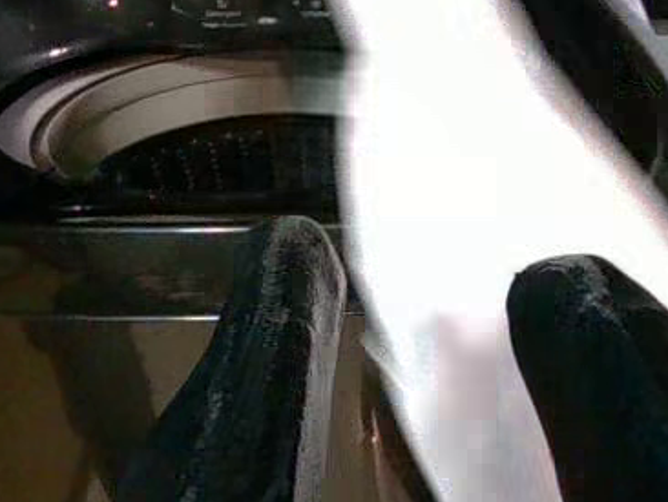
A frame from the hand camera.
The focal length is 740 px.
<question>Say the depth of point column 625, row 376.
Options: 0.070 m | 0.038 m</question>
<answer>0.070 m</answer>
<question>Straight-line distance, point column 630, row 402 to point column 201, row 2?
Options: 0.214 m | 0.408 m | 1.482 m | 0.778 m</question>
<answer>0.778 m</answer>
<question>is the camera less than 0.2 m away from point column 641, row 132
Options: Yes | No</question>
<answer>No</answer>
<question>For the log: distance between point column 641, row 132 and point column 39, row 119?
Options: 0.379 m | 0.779 m | 0.265 m | 0.544 m</question>
<answer>0.544 m</answer>
<question>Find the distance between point column 201, row 2 and the camera.
Options: 1.117 m | 0.541 m | 0.777 m</question>
<answer>0.777 m</answer>
<question>Compute the depth difference, point column 283, row 137 minus point column 39, row 119.
Options: 0.134 m | 0.070 m</question>
<answer>0.134 m</answer>
<question>Estimate the camera's range to point column 185, row 407.
Options: 0.146 m | 0.068 m</question>
<answer>0.068 m</answer>
